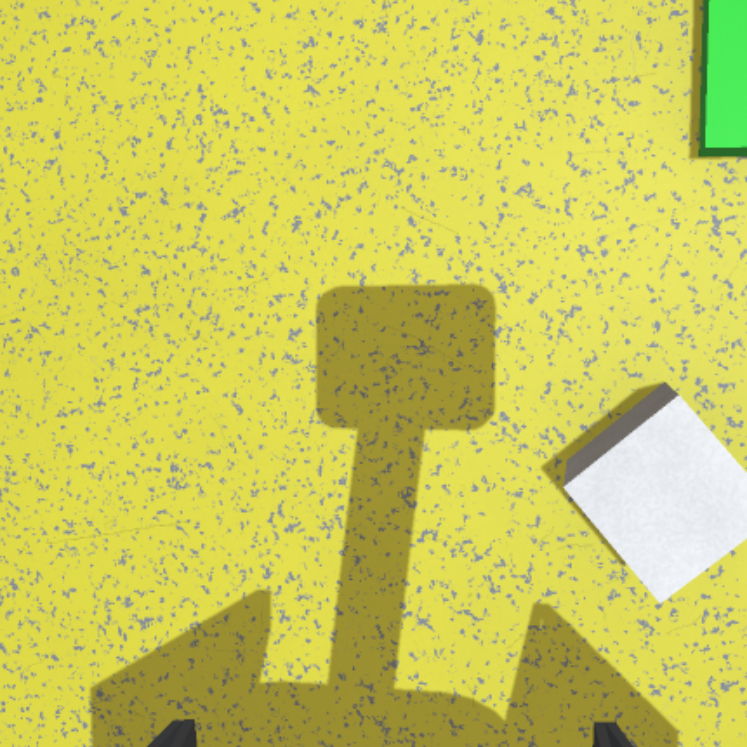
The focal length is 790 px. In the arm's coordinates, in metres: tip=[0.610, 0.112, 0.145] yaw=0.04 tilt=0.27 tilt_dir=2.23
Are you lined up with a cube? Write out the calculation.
Cube: at (666, 492)
Where the gripper would land: (460, 595)
Gap right in the image ≈ 0.042 m
Gap up in the image ≈ 0.031 m
Image right, in the arm's axes = (cos(yaw), sin(yaw)) = (cos(0.04), sin(0.04)) = (0.999, 0.040)
Image up, in the arm's axes = (-sin(yaw), cos(yaw)) = (-0.040, 0.999)
Move = gap right × image right + gap up × image up = 0.042 × (0.999, 0.040) + 0.031 × (-0.040, 0.999) = (0.041, 0.033) m
Target = tip + move = (0.610, 0.112) + (0.041, 0.033) = (0.651, 0.145) m
Length of the move = √(0.041² + 0.033²) = 0.053 m
Lined up (within 0.02 m)? 0.053 ≥ 0.02, so no
